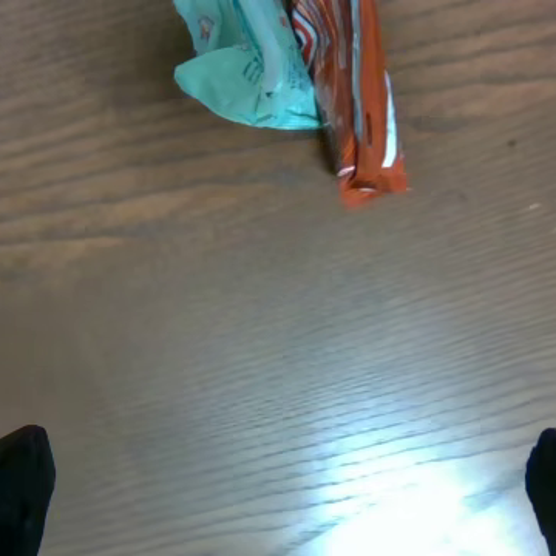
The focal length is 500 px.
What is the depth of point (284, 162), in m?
0.269
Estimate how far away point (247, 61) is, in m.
0.221
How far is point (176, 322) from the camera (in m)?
0.274
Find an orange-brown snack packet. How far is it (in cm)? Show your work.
Location: (366, 156)
Edge pixels: (319, 104), (390, 91)
Apparent span = √((390 - 319)² + (104 - 91)²) = 72 px
Real span ≈ 3.5 cm
Depth = focal length × real span / apparent span = 500 × 3.5 / 72 = 24.3 cm
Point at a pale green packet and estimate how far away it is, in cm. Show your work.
Location: (246, 76)
Edge pixels: (179, 64), (303, 64)
Apparent span = 303 - 179 = 124 px
Real span ≈ 5.8 cm
Depth = focal length × real span / apparent span = 500 × 5.8 / 124 = 23.4 cm
